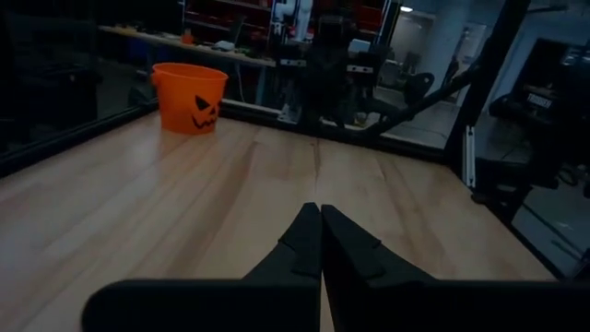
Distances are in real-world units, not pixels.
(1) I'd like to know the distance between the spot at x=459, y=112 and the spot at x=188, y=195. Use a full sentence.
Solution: The estimated distance from the spot at x=188, y=195 to the spot at x=459, y=112 is 64.5 centimetres.
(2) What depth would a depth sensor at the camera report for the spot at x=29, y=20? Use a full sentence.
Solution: By my estimate, the spot at x=29, y=20 is 275.5 centimetres from the camera.
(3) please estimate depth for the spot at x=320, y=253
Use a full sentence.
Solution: In camera coordinates, the spot at x=320, y=253 has a depth of 7.1 centimetres.
